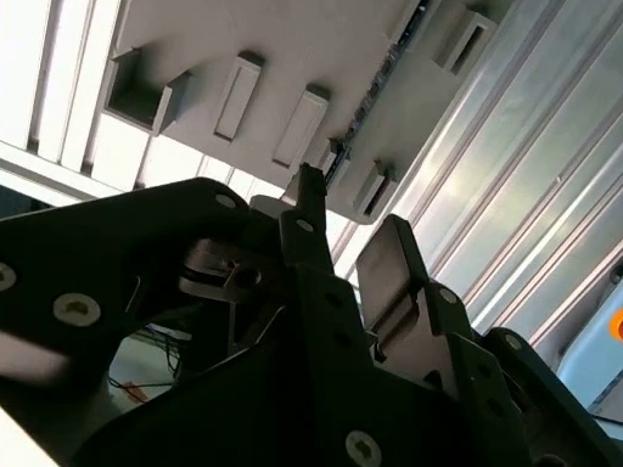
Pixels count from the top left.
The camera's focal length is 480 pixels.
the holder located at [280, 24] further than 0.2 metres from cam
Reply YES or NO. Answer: YES
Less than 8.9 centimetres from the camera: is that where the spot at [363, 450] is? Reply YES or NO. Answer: YES
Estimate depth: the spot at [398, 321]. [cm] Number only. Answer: 12.9
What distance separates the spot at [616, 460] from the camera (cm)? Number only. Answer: 9.2
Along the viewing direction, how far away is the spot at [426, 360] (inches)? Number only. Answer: 4.1
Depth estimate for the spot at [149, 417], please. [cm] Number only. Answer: 6.4
